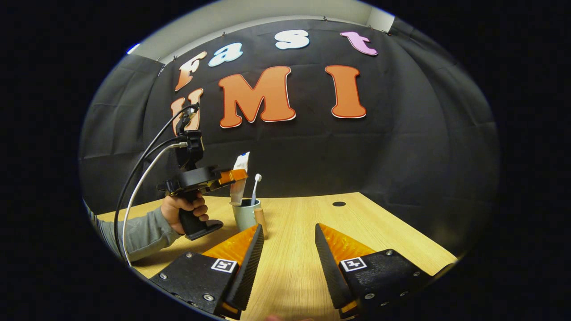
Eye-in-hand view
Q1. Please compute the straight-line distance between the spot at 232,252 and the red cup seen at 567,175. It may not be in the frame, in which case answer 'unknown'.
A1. unknown

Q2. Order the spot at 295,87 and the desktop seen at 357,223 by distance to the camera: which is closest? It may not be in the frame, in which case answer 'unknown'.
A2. the desktop seen at 357,223

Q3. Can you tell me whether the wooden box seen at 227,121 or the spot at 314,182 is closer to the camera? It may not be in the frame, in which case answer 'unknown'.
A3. unknown

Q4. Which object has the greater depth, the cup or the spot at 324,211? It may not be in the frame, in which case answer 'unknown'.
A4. the spot at 324,211

